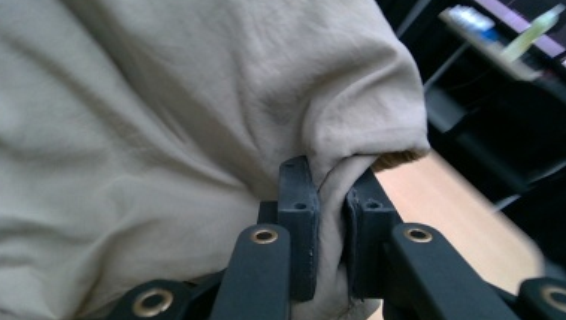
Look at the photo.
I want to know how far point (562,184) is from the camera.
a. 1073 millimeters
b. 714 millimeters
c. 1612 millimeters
c.
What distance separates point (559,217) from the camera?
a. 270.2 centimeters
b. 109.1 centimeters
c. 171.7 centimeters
c.
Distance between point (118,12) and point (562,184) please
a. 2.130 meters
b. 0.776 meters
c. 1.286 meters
a.
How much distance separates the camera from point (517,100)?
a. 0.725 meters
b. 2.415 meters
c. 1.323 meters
c.
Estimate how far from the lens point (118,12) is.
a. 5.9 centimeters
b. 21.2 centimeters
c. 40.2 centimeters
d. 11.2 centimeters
d.
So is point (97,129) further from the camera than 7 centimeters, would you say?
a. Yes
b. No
a.
